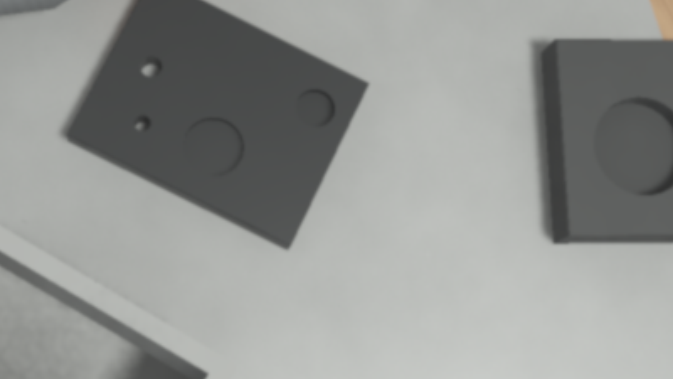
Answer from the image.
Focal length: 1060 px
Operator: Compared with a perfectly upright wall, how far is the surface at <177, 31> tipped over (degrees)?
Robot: 90
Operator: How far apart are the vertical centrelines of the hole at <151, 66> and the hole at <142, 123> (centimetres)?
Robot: 2
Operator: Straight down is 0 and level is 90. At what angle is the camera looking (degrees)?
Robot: 17
